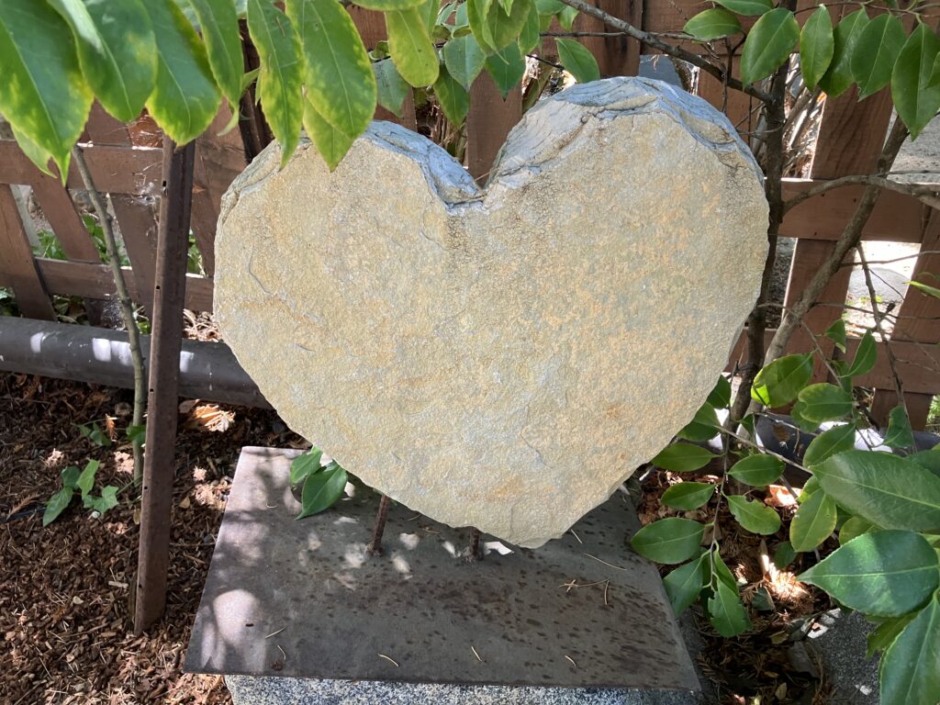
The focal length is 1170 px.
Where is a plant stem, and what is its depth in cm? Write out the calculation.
Pixel: (125, 311)
Endpoints: (77, 145), (139, 483)
Size in the image = sqrt((139 - 77)^2 + (483 - 145)^2) = 344 px
Physical size: about 41.3 cm
Depth = focal length * physical size / size in the image = 1170 * 41.3 / 344 = 140.5 cm
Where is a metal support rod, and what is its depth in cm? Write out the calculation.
Pixel: (163, 387)
Endpoints: (141, 632), (183, 147)
Size in the image = sqrt((183 - 141)^2 + (632 - 147)^2) = 487 px
Physical size: about 49.1 cm
Depth = focal length * physical size / size in the image = 1170 * 49.1 / 487 = 118.0 cm
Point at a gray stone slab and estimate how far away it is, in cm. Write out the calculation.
Pixel: (427, 598)
Endpoints: (208, 576), (675, 624)
Size in the image = sqrt((675 - 208)^2 + (624 - 576)^2) = 469 px
Physical size: about 45.5 cm
Depth = focal length * physical size / size in the image = 1170 * 45.5 / 469 = 113.5 cm
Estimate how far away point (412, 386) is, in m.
1.030
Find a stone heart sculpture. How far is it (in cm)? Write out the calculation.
Pixel: (497, 300)
Endpoints: (238, 356), (765, 243)
Size in the image = sqrt((765 - 238)^2 + (356 - 243)^2) = 539 px
Physical size: about 45.5 cm
Depth = focal length * physical size / size in the image = 1170 * 45.5 / 539 = 98.8 cm
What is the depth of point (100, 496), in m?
1.485
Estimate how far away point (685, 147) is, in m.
0.916
